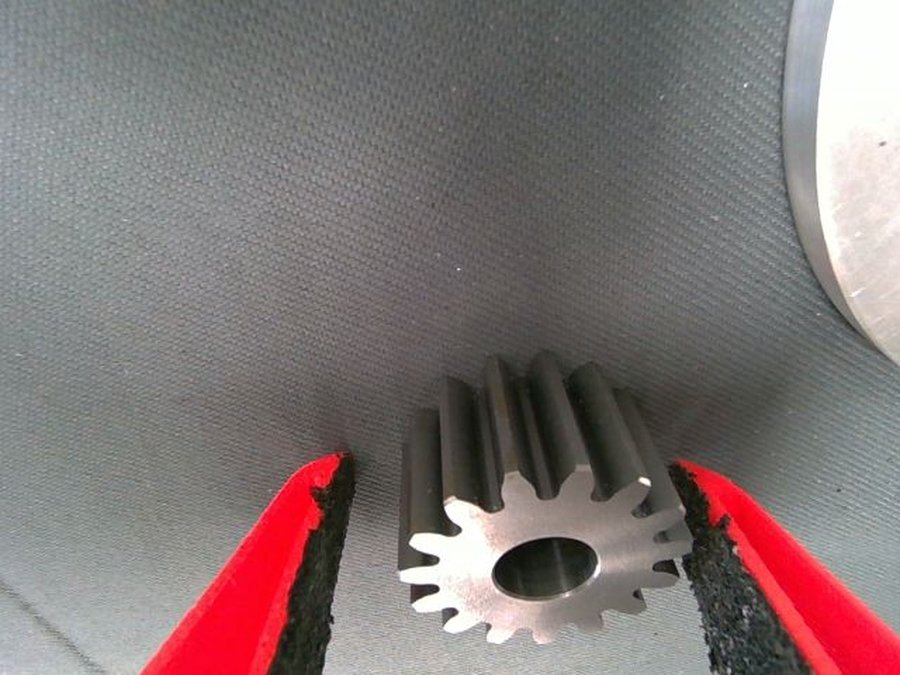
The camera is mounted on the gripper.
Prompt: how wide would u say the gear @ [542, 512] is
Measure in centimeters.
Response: 4.0 cm

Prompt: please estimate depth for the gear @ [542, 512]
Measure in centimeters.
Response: 7.1 cm

